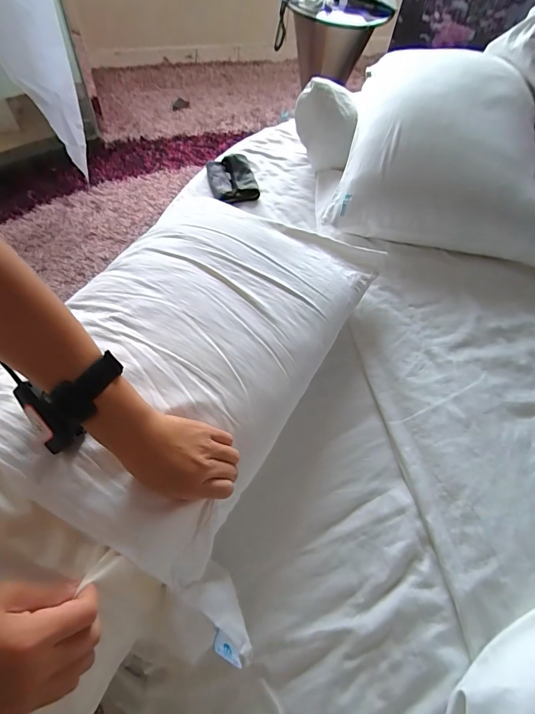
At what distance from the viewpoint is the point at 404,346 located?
2.288 ft

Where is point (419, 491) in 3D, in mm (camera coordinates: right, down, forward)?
(233, 207, 570)

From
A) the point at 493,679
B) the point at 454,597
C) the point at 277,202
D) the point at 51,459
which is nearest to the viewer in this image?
the point at 51,459

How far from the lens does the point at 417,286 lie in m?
0.784

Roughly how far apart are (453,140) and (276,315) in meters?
0.588

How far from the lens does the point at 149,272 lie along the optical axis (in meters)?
0.538

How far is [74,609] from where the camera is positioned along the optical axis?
0.254 m

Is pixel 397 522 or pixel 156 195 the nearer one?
pixel 397 522

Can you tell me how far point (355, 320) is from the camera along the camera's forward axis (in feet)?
2.415

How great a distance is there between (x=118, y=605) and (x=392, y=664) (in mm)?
362

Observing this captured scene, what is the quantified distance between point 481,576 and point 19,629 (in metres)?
0.538

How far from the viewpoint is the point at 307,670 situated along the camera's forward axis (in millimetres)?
450

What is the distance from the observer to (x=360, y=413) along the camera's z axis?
641 mm

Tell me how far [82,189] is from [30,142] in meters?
0.384

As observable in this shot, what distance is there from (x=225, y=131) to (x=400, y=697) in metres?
2.153

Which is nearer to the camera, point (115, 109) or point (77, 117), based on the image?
point (77, 117)

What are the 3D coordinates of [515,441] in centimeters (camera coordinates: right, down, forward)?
(40.0, 13.8, 60.8)

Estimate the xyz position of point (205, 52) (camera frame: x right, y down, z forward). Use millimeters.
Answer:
(-334, -1621, 2075)

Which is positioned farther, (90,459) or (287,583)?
(287,583)

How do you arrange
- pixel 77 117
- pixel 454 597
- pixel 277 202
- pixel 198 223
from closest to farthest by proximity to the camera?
pixel 454 597
pixel 198 223
pixel 277 202
pixel 77 117

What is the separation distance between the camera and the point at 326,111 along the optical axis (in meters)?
0.937

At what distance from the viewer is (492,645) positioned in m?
0.463

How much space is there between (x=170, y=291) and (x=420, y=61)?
39.37 inches
